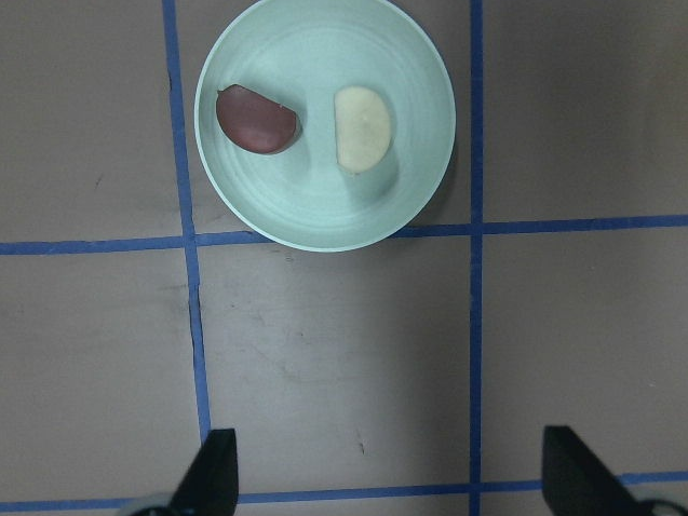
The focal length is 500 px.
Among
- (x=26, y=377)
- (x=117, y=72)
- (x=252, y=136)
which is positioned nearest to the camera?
(x=252, y=136)

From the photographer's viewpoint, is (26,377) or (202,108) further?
(26,377)

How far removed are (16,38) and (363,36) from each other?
10.73 inches

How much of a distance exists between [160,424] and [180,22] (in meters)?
0.340

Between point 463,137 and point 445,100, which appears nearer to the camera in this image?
point 445,100

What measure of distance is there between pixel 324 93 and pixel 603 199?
24.9cm

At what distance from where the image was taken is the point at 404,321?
0.435 metres

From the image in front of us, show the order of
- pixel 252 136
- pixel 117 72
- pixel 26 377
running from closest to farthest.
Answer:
pixel 252 136
pixel 117 72
pixel 26 377

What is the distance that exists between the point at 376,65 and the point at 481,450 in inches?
13.71

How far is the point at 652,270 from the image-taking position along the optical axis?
432mm

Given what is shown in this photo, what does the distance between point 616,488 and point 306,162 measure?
33.8 cm

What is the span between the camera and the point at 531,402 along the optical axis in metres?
0.449

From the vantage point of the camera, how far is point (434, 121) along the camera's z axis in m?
0.395

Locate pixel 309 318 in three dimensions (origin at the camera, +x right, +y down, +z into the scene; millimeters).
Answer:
(-30, 53, 434)

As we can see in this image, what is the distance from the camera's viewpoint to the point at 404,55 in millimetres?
391

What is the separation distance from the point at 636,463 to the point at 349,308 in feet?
1.003

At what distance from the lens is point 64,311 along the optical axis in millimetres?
429

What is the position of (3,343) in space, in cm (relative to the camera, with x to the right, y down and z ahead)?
(-29.3, 7.4, 43.2)

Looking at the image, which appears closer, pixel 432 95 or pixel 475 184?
pixel 432 95

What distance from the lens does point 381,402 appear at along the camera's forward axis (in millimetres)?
446

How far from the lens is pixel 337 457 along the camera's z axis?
45.4cm

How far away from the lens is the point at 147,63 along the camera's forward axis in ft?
1.307

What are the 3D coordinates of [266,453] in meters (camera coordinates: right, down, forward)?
(-0.070, 0.177, 0.452)
